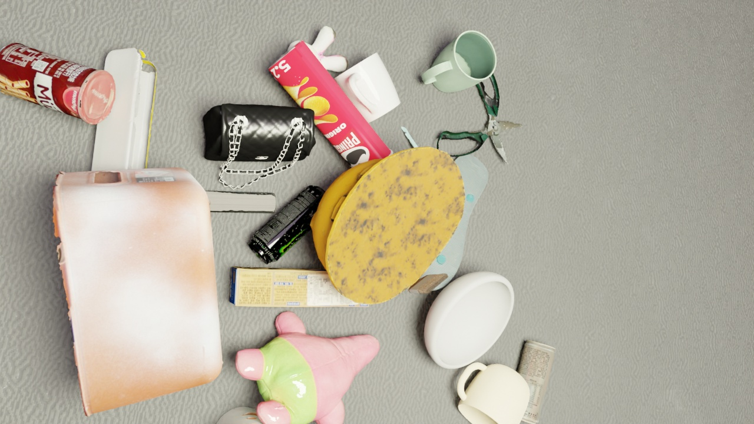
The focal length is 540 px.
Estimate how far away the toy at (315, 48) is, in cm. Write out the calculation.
Endpoints: (290, 43), (346, 68)
True size ≈ 9.9 cm
Size in the image = √((346 − 290)² + (68 − 43)²) = 61 px
Depth = focal length × true size / size in the image = 540 × 9.9 / 61 = 87.6 cm
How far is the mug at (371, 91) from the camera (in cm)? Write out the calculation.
Endpoints: (355, 64), (385, 114)
True size ≈ 9.3 cm
Size in the image = √((385 − 355)² + (114 − 64)²) = 58 px
Depth = focal length × true size / size in the image = 540 × 9.3 / 58 = 86.6 cm
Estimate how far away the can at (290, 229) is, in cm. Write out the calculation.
Endpoints: (256, 255), (324, 191)
True size ≈ 14.1 cm
Size in the image = √((324 − 256)² + (255 − 191)²) = 93 px
Depth = focal length × true size / size in the image = 540 × 14.1 / 93 = 81.9 cm
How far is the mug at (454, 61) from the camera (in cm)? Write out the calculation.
Endpoints: (424, 84), (482, 33)
True size ≈ 13.1 cm
Size in the image = √((482 − 424)² + (84 − 33)²) = 77 px
Depth = focal length × true size / size in the image = 540 × 13.1 / 77 = 91.9 cm
